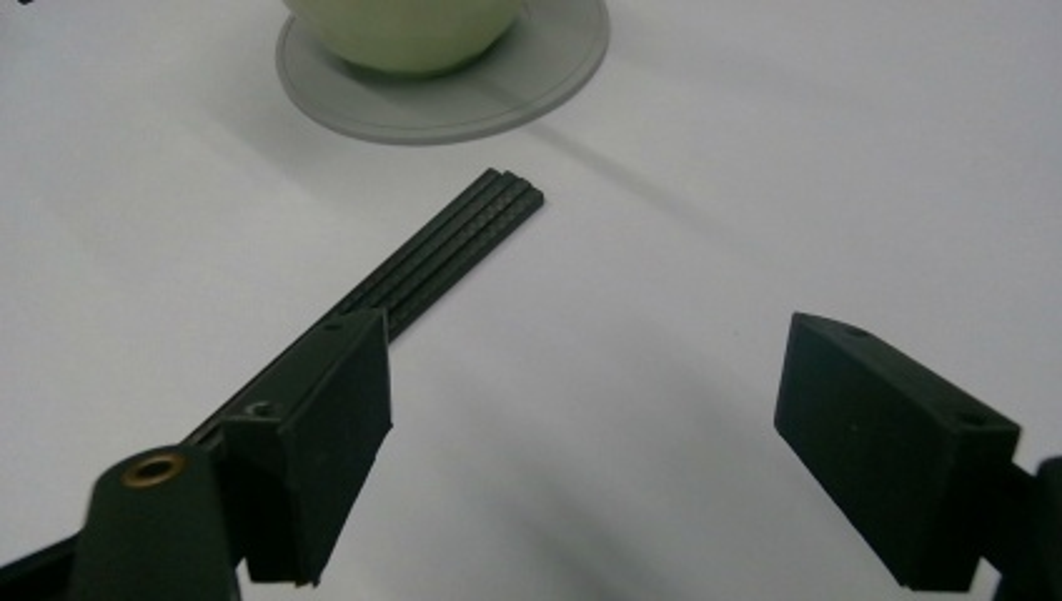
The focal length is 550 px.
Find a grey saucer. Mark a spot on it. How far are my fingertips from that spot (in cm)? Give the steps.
Where the fingertips would meet: at (573, 332), depth ≈ 11.2 cm
Grey saucer: at (454, 106), depth ≈ 23.0 cm
Forward = object depth - fingertip depth = 23.0 - 11.2 = 11.8 cm
Right of the fingertips ≈ -4.1 cm
Down from the fingertips ≈ -8.9 cm
Total distance = sqrt(forward^2 + right^2 + down^2) = sqrt(11.8^2 + (-4.1)^2 + (-8.9)^2) = 15.3 cm
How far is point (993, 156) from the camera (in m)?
0.208
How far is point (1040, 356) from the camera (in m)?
0.165
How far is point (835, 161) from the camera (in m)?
0.211
